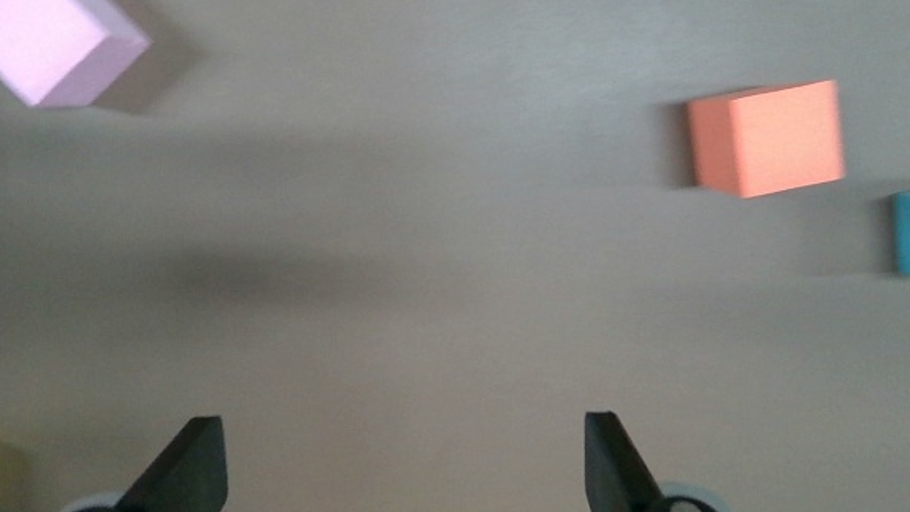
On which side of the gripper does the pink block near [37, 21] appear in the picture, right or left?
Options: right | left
left
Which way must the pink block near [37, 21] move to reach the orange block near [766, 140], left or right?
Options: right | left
right
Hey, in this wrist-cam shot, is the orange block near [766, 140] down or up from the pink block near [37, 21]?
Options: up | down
down
